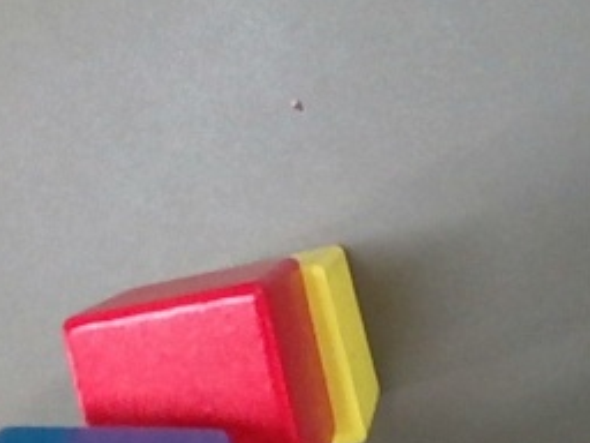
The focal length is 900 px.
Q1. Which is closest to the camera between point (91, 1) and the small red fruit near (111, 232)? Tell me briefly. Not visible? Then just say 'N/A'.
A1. N/A

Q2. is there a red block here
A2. yes

